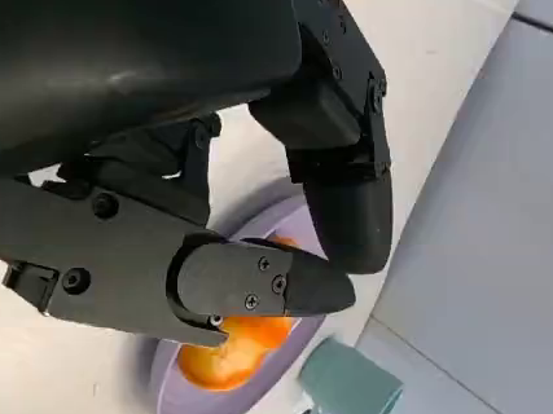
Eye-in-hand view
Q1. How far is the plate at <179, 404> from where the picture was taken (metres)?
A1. 0.344 metres.

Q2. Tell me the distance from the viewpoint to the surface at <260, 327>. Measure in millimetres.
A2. 292 millimetres.

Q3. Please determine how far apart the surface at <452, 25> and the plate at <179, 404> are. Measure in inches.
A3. 14.0 inches.

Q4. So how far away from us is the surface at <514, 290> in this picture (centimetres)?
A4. 52.7 centimetres.

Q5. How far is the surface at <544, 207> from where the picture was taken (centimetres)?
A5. 49.8 centimetres.

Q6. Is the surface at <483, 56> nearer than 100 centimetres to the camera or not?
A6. Yes.

